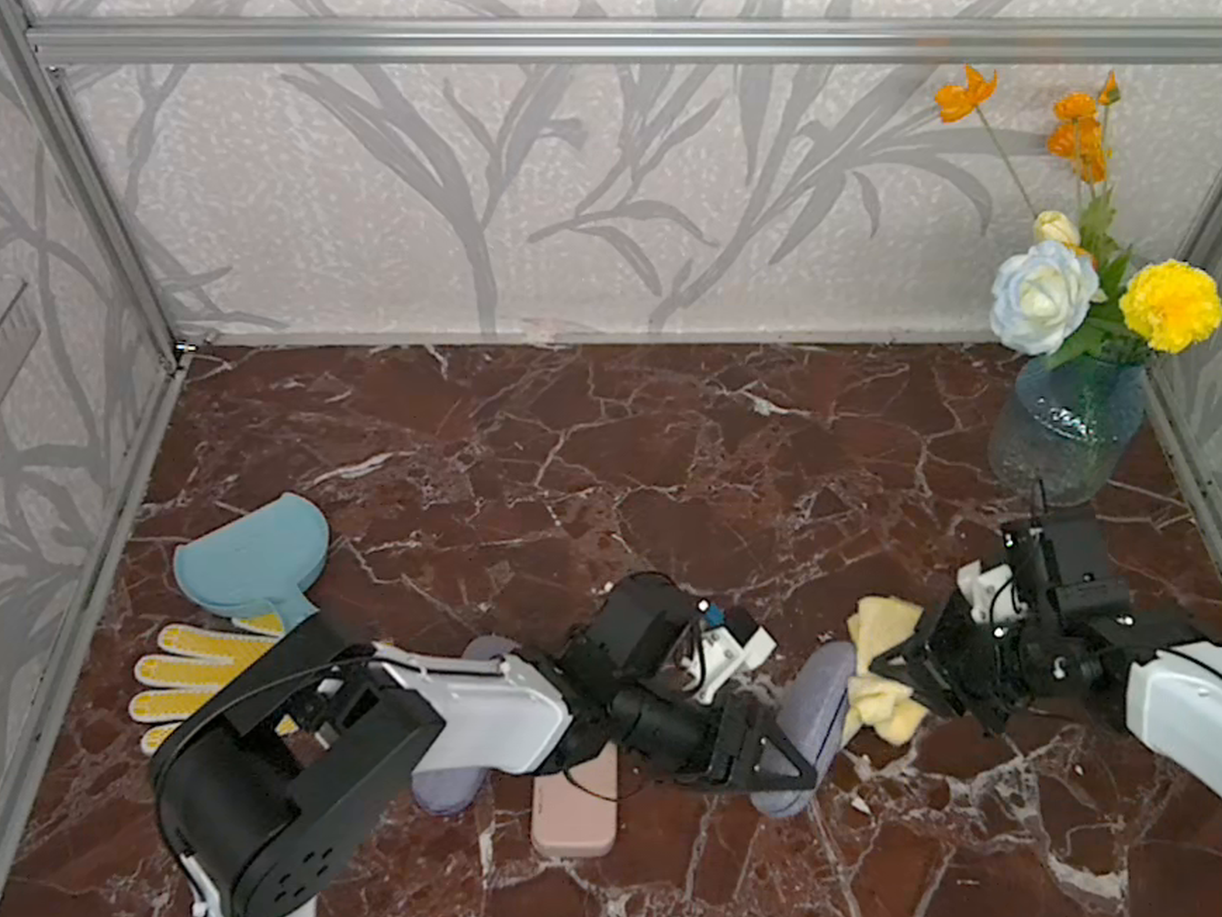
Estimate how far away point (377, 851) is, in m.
0.862
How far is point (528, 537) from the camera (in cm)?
106.2
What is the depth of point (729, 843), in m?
0.864
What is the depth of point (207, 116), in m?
1.042
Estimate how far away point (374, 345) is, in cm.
123.5
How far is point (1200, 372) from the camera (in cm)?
120.1
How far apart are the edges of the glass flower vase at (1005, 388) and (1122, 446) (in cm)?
12.1
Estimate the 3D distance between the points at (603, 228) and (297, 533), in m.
0.468
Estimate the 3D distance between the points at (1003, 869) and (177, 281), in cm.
104.3
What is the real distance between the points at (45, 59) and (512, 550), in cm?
63.7
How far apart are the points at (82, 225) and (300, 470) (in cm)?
34.4
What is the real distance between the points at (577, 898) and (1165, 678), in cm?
48.5
